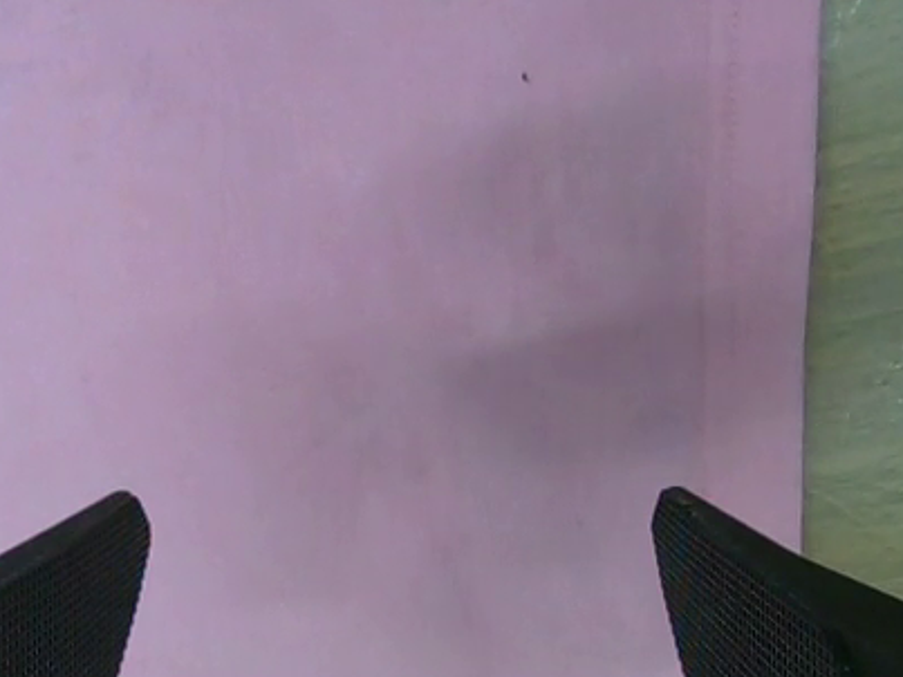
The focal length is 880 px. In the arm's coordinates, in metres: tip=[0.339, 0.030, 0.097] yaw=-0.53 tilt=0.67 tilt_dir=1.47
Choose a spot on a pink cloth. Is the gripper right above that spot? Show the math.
Pink cloth: at (341, 202)
Where the gripper would land: (507, 384)
Gap right in the image ≈ -0.044 m
Gap up in the image ≈ 0.045 m
Image right, in the arm's axes = (cos(yaw), sin(yaw)) = (cos(-0.53), sin(-0.53)) = (0.863, -0.506)
Image up, in the arm's axes = (-sin(yaw), cos(yaw)) = (0.506, 0.863)
Move = gap right * image right + gap up * image up = -0.044 * (0.863, -0.506) + 0.045 * (0.506, 0.863) = (-0.015, 0.061) m
New position = tip + move = (0.339, 0.030) + (-0.015, 0.061) = (0.324, 0.091) m
Distance to move = sqrt((-0.015)^2 + 0.061^2) = 0.063 m
Lined up (within 0.02 m)? 0.063 >= 0.02, so no
